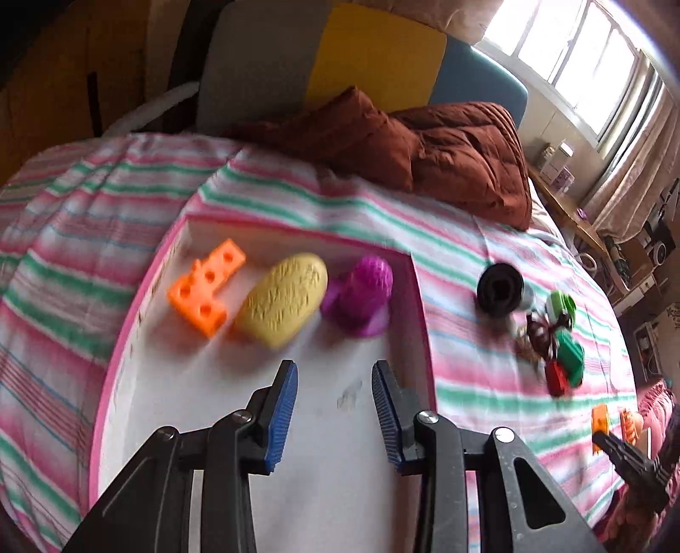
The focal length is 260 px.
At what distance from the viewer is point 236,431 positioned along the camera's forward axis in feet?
0.223

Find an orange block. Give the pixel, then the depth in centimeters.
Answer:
(206,289), 15.4 centimeters

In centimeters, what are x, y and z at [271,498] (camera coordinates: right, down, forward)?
(-3.5, 11.4, 11.2)

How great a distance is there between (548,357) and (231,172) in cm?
40.8

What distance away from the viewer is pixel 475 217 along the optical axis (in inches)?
13.84

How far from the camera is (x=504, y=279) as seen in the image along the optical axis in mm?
226

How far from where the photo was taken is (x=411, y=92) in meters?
0.600

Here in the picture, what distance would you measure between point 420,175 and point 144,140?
42.8 centimetres

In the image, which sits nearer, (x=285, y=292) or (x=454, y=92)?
(x=285, y=292)

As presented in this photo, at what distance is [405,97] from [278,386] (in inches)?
34.22

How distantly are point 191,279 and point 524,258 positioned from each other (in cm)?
44.5

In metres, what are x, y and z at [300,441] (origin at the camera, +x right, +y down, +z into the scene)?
(-0.020, 0.085, 0.136)

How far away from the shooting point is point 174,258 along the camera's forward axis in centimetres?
17.1

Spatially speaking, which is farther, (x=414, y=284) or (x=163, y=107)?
(x=163, y=107)

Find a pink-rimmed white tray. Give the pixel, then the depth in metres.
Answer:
(140,306), 0.133 metres

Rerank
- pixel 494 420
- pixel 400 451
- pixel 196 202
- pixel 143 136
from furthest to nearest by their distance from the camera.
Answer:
pixel 143 136 → pixel 196 202 → pixel 494 420 → pixel 400 451

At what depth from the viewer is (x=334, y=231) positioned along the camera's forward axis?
0.800 ft

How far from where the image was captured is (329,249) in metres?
0.201

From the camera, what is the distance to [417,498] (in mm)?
118
